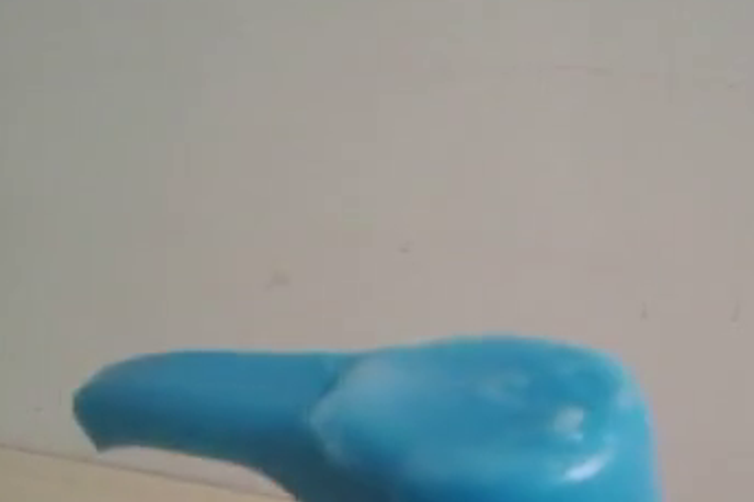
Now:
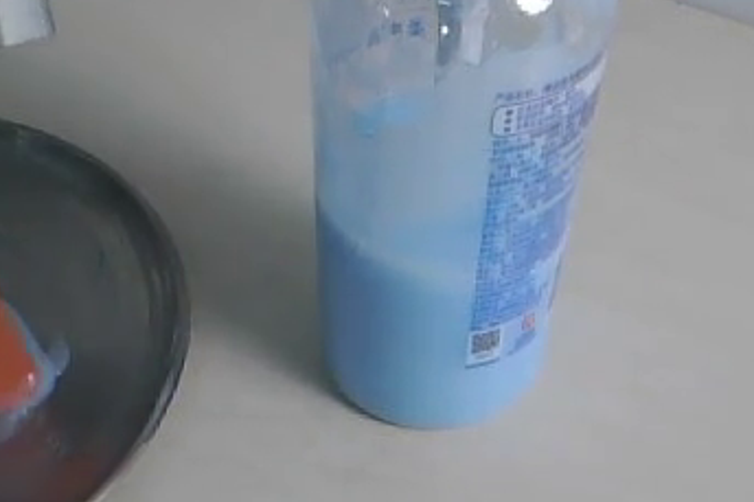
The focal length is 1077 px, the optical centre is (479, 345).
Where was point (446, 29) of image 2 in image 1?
out of view
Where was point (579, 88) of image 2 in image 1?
out of view
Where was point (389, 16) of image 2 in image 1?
out of view
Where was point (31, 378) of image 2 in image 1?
out of view
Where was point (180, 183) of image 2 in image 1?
out of view
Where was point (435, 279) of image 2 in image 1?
out of view
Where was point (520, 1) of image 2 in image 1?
out of view
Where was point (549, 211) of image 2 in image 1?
out of view
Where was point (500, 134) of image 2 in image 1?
out of view
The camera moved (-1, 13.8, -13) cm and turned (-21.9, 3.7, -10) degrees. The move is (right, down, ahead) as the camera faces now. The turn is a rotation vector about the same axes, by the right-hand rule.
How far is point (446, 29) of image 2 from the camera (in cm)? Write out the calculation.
Match in image 1: out of view, so can't triangulate
Depth ≈ 26.5 cm
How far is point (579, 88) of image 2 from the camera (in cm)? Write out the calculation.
Match in image 1: out of view, so can't triangulate
Depth ≈ 28.6 cm
